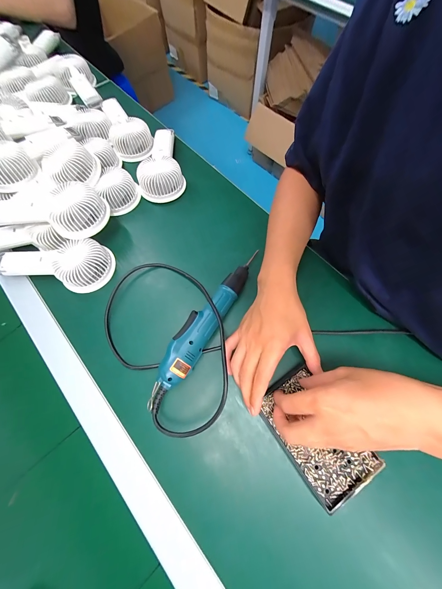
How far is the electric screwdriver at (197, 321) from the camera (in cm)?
32.5
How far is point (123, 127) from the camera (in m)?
0.44
